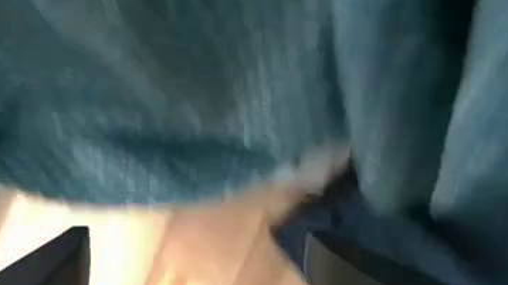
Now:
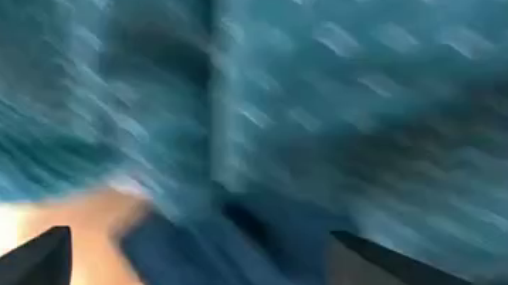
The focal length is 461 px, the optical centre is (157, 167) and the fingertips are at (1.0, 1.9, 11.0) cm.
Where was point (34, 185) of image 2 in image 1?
[186, 185]
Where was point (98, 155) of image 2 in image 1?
[257, 159]
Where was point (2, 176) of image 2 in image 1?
[152, 177]
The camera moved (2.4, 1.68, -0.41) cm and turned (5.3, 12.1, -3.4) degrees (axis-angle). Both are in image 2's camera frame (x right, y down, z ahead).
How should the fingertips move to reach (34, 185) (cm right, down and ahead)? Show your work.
Same point in image 1: (186, 185)
Lens distortion: small
With the camera's turn undone = (186, 185) rotated by (-5.3, -12.1, 3.4) degrees = (85, 227)
Shift in x = 85 - 34 = 51 px
Pixels from centre = 85 - 157 = -72 px
Depth = (focal length × move right - pixels from centre × move ahead) / shift = (461 × 2.4 - (-72) × (-0.41)) / 51 = (1106.4 - 29.52) / 51 = 1076.88 / 51 = 21.1 cm
Right of the camera = (x - centre x) × depth / focal length = (34 - 157) × 21.1 / 461 = -5.6 cm
Down from the camera = (y - centre y) × depth / focal length = (185 - 167) × 21.1 / 461 = 0.8 cm
Offset = (right, down, depth) - fingertips = (-5.6, 0.8, 21.1) - (1.0, 1.9, 11.0) = (-6.6, -1.1, 10.1) cm
Between the fingers? no
